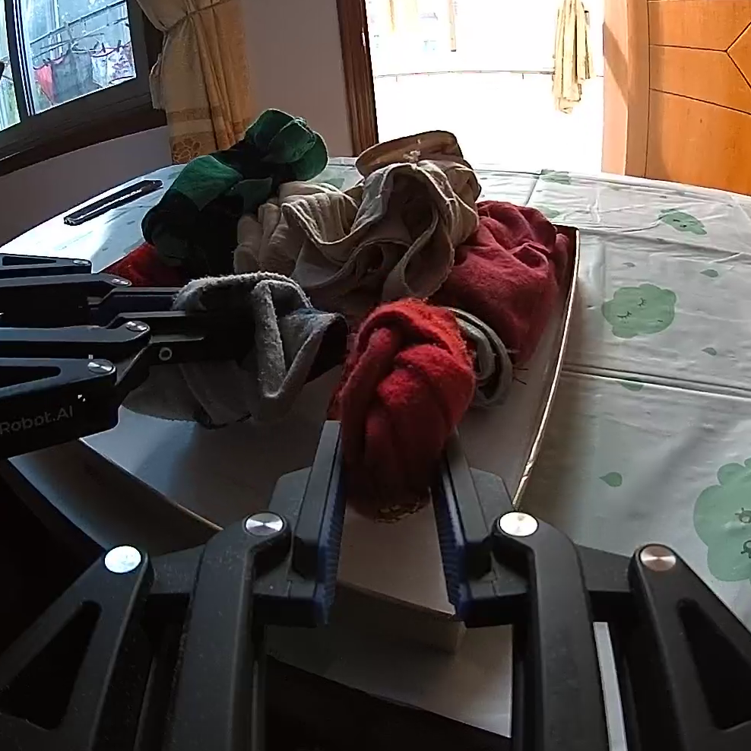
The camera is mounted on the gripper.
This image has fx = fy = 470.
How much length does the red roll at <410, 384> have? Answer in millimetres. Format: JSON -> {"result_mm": 56}
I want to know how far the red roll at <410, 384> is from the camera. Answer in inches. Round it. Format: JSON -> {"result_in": 4}
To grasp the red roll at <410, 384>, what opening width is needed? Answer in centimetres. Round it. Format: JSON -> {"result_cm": 3}
